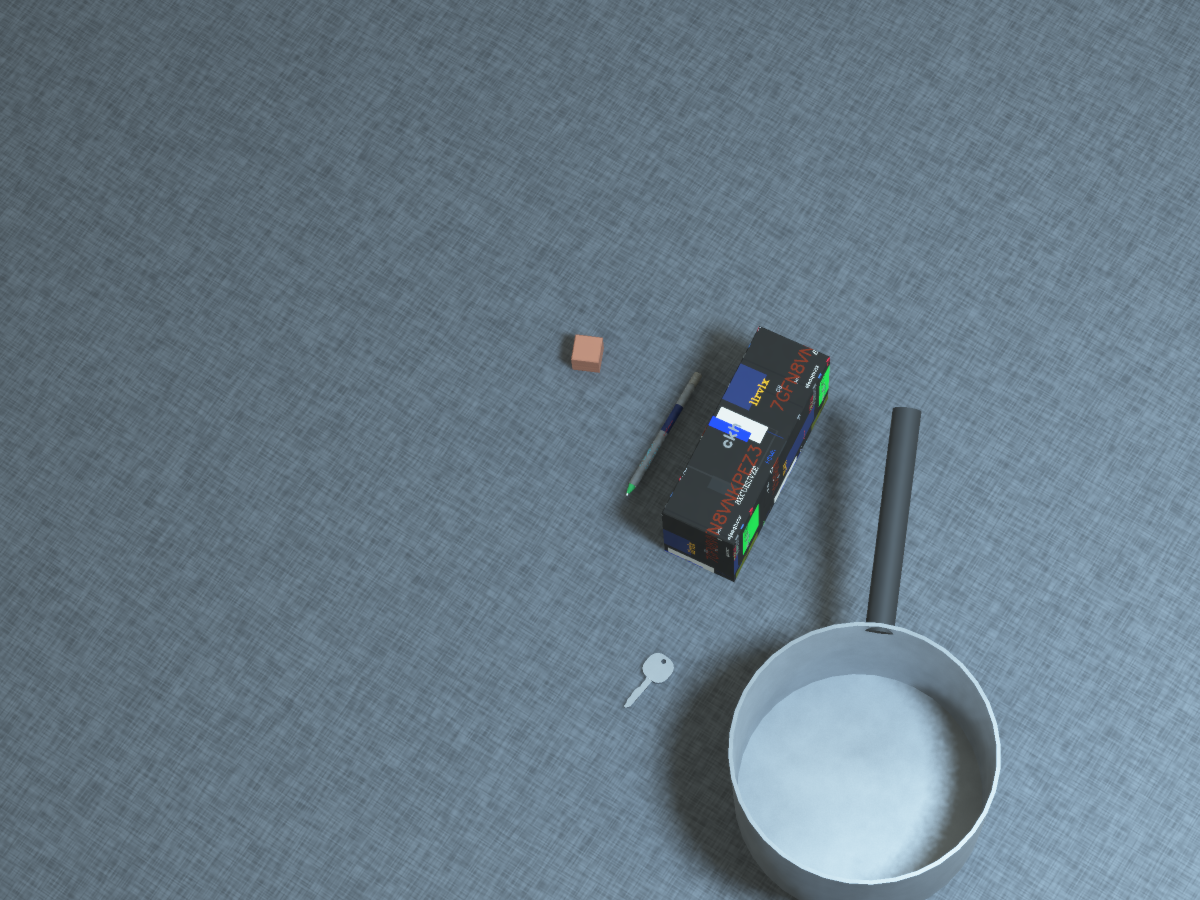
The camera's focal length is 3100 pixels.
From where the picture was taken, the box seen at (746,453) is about 2.40 m away.
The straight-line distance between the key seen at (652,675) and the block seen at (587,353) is 0.27 m.
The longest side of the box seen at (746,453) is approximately 0.19 m.
